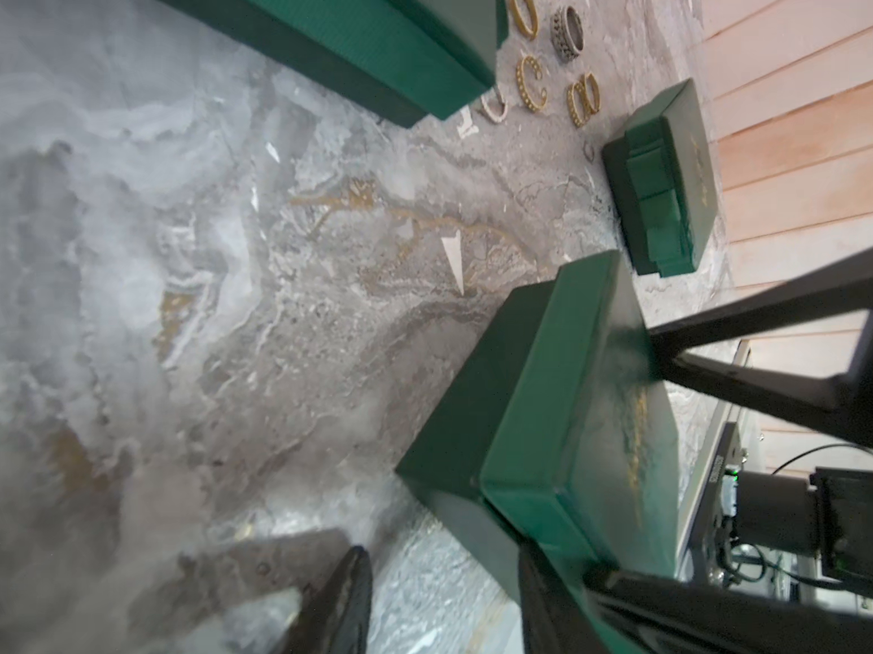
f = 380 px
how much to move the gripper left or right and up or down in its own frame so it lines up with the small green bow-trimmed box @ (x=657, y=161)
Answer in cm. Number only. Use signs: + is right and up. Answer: [11.0, 8.0]
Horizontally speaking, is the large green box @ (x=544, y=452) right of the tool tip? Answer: Yes
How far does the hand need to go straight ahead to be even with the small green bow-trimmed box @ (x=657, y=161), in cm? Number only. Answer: 15.1
